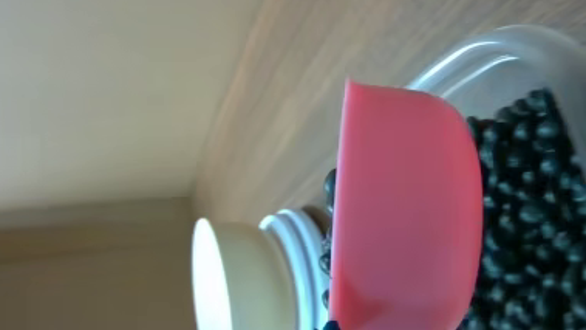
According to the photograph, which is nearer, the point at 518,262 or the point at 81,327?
the point at 518,262

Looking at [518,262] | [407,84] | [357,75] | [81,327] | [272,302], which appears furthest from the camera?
[81,327]

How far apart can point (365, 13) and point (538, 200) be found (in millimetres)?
238

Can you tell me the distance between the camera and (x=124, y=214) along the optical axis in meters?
1.207

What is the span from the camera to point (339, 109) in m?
0.420

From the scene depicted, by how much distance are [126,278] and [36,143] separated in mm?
431

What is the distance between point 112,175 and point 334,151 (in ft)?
2.356

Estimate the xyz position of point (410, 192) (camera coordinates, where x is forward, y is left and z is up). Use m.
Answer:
(0.114, -0.027, -0.006)

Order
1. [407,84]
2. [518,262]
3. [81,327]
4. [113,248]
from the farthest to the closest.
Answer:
[113,248], [81,327], [407,84], [518,262]

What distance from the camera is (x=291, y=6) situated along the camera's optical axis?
0.505m

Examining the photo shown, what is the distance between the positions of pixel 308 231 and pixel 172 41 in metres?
0.341

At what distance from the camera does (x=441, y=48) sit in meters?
0.286

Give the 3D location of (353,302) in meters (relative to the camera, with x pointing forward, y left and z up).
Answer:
(0.109, -0.014, -0.030)

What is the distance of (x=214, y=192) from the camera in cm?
93.9

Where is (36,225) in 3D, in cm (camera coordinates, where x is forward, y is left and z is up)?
(114.2, 55.5, -13.2)

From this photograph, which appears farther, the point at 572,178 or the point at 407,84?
the point at 407,84

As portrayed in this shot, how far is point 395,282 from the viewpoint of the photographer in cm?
11.0

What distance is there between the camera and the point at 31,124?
786mm

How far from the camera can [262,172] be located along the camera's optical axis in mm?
648

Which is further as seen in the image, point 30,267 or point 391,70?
point 30,267

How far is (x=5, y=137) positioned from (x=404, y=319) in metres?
0.838

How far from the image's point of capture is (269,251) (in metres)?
0.442
